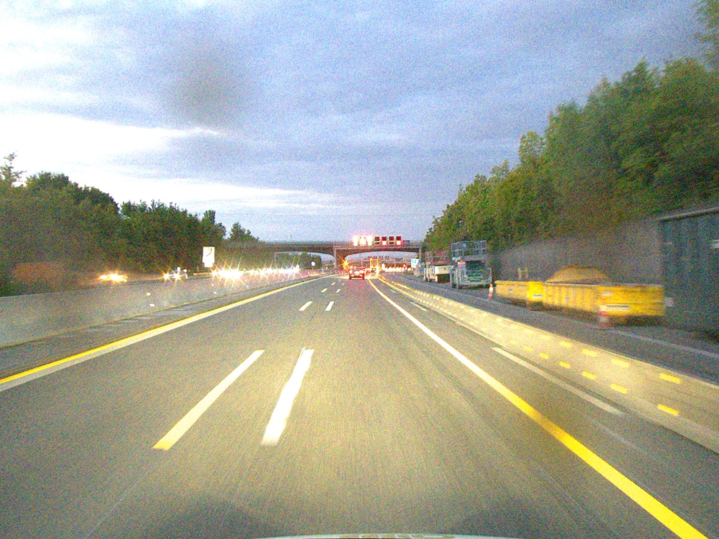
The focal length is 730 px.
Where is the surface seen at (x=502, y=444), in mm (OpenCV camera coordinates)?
(1231, 1432, 6244)

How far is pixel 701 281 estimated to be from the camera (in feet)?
49.4

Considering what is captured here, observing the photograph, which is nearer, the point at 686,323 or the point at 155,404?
the point at 155,404

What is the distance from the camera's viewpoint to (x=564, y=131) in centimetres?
3976

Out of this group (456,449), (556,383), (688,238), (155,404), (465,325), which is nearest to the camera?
(456,449)

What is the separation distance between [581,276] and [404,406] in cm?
1818

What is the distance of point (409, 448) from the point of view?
6108 mm

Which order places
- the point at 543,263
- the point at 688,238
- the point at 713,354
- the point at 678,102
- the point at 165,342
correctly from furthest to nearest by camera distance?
the point at 543,263 > the point at 678,102 > the point at 688,238 > the point at 165,342 > the point at 713,354

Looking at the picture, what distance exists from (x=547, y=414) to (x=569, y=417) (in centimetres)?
31

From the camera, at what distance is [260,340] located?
14.7 metres

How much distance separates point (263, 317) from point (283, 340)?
6182 millimetres

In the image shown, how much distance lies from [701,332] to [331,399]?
11470 millimetres

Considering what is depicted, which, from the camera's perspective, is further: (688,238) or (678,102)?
(678,102)

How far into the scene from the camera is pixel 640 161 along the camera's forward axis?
32.4 metres

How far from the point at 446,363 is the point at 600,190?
29.7 metres

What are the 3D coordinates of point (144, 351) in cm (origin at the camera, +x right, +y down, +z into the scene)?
(-376, 136, 1268)

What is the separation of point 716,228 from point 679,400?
340 inches

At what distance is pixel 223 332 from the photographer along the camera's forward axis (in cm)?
1632

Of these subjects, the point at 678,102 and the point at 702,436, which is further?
the point at 678,102

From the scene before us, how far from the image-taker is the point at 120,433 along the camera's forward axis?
6.57m

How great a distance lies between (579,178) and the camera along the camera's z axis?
39147mm

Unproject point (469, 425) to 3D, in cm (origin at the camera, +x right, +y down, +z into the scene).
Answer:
(106, 143, 698)

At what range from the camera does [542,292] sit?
25819 mm
